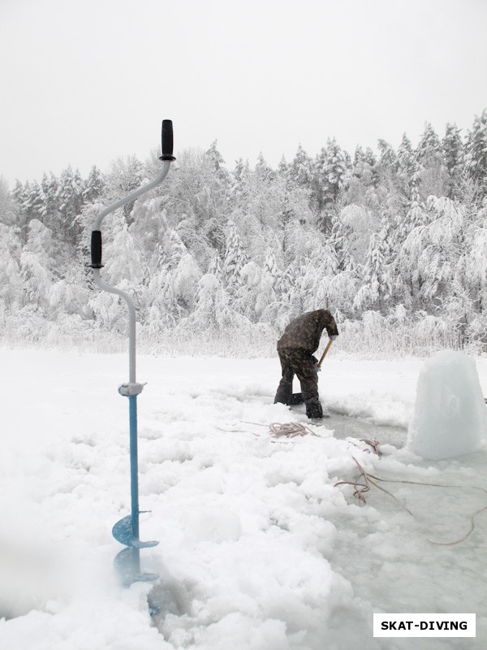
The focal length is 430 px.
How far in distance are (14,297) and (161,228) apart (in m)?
9.36

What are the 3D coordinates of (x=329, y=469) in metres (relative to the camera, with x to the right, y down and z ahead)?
(0.67, 1.12, 3.37)

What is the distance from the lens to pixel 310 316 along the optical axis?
5.34 m

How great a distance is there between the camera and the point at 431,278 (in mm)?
15438

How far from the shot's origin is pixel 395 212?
2102cm

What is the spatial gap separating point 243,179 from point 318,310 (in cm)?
1784

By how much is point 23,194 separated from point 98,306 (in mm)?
13914

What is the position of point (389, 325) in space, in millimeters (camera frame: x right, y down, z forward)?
(5238, 15, 15578)

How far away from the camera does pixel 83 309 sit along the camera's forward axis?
21016 millimetres

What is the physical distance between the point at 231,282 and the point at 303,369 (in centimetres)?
1302

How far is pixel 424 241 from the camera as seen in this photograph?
14.6 metres

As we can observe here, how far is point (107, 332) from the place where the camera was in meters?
18.5

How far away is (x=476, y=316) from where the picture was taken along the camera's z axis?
46.2 ft

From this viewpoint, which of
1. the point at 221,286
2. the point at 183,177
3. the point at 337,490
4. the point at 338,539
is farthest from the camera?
the point at 183,177

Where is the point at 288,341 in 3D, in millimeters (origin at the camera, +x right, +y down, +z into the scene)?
(556, 205, 5348)

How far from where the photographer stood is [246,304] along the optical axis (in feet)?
58.5

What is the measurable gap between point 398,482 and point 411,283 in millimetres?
15749

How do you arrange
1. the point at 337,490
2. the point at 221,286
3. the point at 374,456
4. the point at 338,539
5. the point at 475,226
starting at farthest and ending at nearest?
the point at 221,286 → the point at 475,226 → the point at 374,456 → the point at 337,490 → the point at 338,539

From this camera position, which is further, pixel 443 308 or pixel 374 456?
pixel 443 308

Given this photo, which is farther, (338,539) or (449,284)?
(449,284)

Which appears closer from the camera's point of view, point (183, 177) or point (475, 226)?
point (475, 226)

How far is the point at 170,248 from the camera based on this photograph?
19000 millimetres

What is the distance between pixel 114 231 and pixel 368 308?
38.0ft
